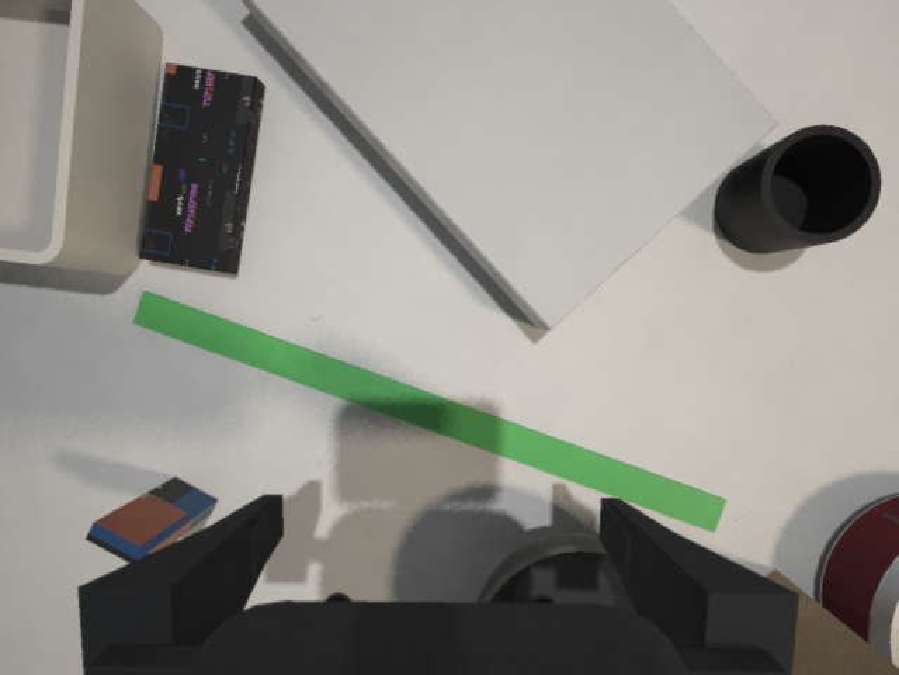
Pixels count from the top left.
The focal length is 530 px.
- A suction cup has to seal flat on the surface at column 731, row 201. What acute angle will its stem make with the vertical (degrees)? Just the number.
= 88
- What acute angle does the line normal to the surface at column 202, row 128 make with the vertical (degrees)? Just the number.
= 0
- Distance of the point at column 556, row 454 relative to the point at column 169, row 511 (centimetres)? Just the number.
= 15.3
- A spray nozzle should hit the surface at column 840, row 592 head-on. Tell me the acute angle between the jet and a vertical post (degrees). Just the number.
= 90
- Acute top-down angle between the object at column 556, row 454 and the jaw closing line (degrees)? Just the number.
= 19
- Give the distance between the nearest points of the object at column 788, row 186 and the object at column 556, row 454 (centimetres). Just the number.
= 9.8
